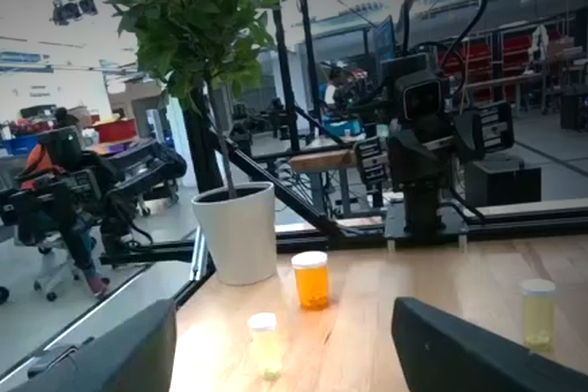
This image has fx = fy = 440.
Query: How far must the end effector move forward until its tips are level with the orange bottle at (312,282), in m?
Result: 0.394
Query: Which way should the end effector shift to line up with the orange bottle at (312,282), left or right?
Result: right
